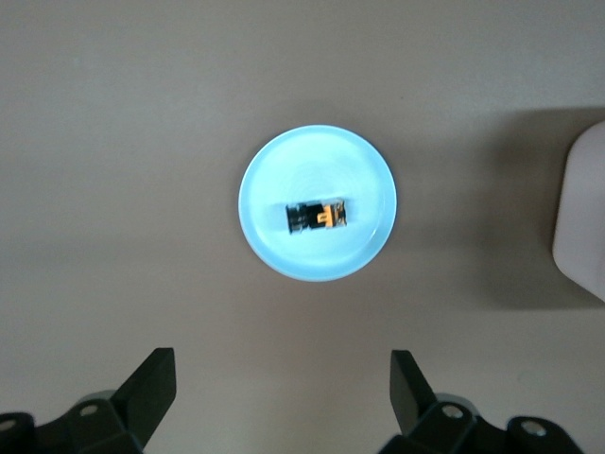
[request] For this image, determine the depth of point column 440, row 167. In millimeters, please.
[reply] 441 millimeters
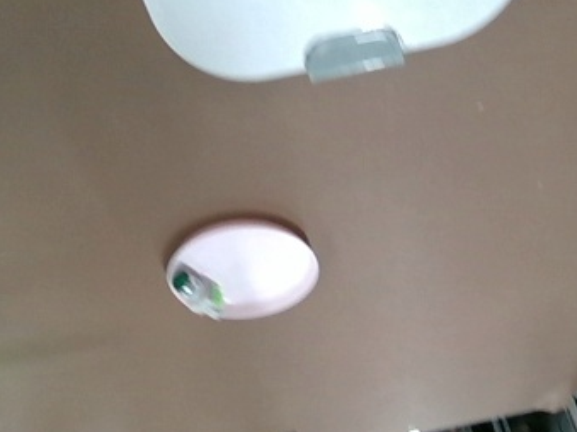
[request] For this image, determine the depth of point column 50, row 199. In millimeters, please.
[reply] 716 millimeters
